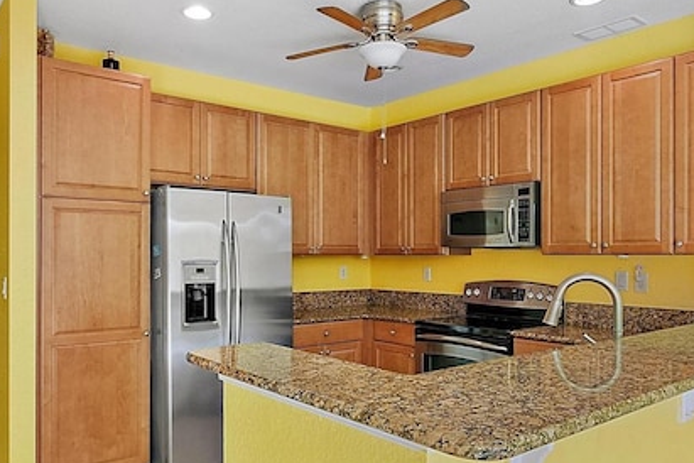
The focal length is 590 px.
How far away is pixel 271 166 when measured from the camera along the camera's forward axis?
4.30 m

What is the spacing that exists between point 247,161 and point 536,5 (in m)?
2.05

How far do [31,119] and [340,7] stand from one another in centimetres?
167

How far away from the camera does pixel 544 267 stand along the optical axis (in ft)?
13.3

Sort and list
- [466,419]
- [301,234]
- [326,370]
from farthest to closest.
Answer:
1. [301,234]
2. [326,370]
3. [466,419]

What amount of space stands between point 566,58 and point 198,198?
8.12 feet

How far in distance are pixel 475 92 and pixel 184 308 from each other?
2.60 m

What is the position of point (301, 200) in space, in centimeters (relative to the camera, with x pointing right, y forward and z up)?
(-35, 444, 23)

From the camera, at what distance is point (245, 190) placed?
13.6 feet

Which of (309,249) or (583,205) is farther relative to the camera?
(309,249)

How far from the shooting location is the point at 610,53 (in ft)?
12.1

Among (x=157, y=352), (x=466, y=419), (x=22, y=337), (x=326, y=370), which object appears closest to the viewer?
(x=466, y=419)

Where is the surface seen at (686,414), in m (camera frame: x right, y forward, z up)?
(1.06, 1.90, -0.58)

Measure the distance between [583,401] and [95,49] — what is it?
11.8 feet

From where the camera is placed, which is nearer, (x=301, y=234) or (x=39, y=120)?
(x=39, y=120)

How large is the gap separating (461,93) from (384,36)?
1594mm

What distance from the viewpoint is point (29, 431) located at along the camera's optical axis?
2.81m

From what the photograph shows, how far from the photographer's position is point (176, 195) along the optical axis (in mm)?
3333

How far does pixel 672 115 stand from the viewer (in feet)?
10.3

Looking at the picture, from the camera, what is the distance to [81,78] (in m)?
3.15

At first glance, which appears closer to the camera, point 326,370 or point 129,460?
point 326,370

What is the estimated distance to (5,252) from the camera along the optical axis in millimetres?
2852

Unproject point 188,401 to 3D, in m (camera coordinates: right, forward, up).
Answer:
(-0.93, 3.33, -0.99)
